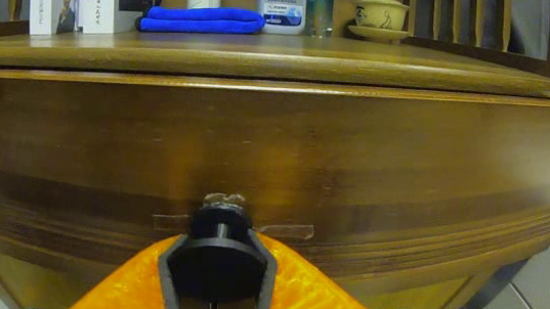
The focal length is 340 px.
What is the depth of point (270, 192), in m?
0.156
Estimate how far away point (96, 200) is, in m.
0.164
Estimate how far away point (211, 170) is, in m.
0.153
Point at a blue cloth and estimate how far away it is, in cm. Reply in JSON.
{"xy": [165, 19], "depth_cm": 33.7}
